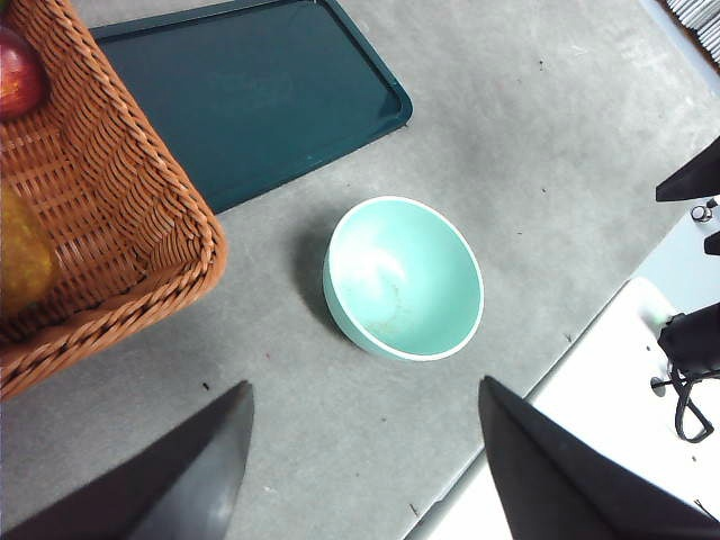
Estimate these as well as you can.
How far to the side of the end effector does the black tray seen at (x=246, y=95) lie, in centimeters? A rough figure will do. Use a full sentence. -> Relative to the jaws, the side-to-side position of the black tray seen at (x=246, y=95) is 10 centimeters left.
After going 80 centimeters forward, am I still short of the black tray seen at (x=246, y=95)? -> no
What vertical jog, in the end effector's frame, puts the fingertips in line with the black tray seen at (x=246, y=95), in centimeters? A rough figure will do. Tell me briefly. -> You'd move 6 centimeters up.
